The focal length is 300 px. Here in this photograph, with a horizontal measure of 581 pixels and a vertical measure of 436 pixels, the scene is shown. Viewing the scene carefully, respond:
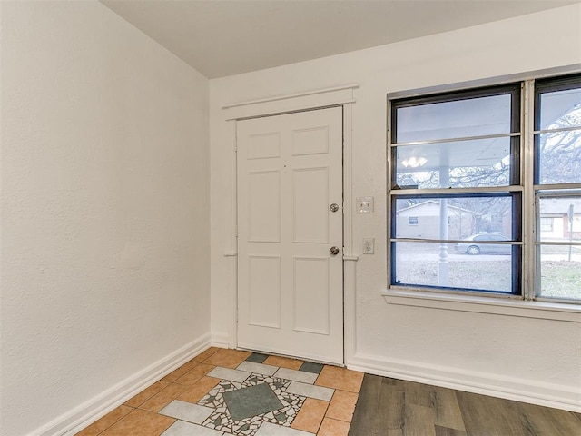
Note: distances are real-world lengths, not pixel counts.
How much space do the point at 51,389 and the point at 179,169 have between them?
5.34ft

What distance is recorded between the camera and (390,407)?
1915 mm

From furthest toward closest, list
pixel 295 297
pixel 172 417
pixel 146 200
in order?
pixel 295 297, pixel 146 200, pixel 172 417

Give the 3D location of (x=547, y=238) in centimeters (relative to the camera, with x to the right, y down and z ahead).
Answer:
(171, 14, 201)

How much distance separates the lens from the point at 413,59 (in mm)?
2229

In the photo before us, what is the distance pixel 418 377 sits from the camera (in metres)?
2.21

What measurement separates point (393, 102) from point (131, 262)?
229 cm

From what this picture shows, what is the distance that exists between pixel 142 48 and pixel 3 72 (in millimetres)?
955

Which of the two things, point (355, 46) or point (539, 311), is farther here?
point (355, 46)

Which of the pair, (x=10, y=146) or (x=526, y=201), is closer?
(x=10, y=146)

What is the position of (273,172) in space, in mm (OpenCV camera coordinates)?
(-147, -400, 2635)

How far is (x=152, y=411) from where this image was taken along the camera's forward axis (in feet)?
6.14

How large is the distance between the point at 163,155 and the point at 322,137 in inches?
50.0

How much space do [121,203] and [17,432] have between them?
1.27m

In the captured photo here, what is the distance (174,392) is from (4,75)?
2.05 metres

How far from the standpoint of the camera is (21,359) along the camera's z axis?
1.47 m

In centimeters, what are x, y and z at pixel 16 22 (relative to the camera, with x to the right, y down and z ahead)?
(-133, -95, 147)

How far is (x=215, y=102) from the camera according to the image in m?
2.84

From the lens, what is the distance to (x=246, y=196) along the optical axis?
108 inches

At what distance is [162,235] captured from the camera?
7.61 feet

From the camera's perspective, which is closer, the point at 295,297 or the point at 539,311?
the point at 539,311

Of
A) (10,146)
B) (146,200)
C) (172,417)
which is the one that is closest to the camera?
(10,146)

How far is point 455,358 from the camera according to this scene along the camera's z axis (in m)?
2.14
